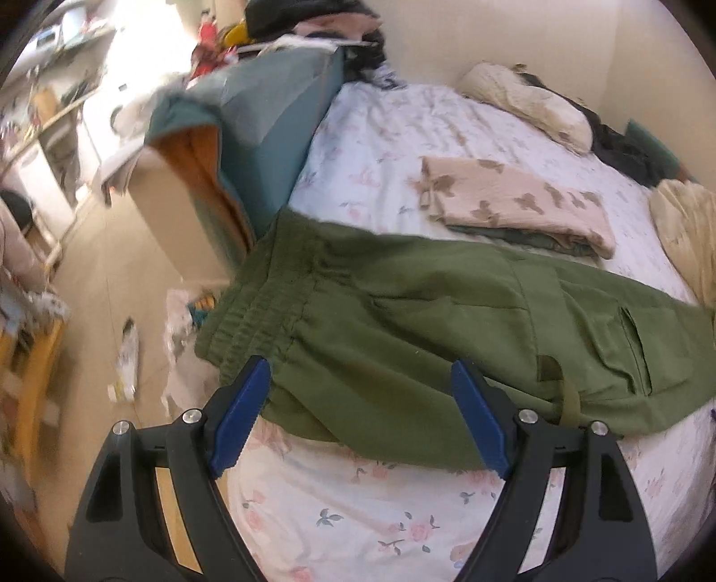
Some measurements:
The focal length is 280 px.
distance camera to the elastic waistband located at x=259, y=305:
238 mm.
line length the spot at pixel x=301, y=89 to the teal cushioned block located at x=268, y=120:
140 mm.
the floral bed sheet located at x=358, y=506 vs the teal cushioned block located at x=268, y=120 nearer:
The floral bed sheet.
